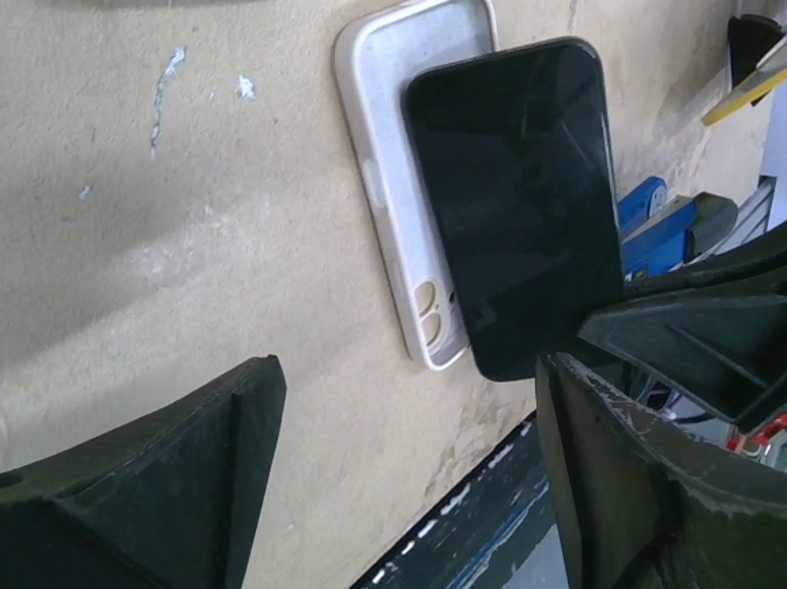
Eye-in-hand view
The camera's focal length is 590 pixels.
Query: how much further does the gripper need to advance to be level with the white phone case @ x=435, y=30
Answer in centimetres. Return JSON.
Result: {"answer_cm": 13.4}
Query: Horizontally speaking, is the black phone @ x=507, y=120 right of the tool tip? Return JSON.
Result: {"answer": true}
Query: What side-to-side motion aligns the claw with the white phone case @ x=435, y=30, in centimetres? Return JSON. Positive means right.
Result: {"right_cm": 0.5}
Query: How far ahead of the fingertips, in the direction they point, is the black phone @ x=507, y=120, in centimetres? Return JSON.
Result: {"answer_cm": 10.0}
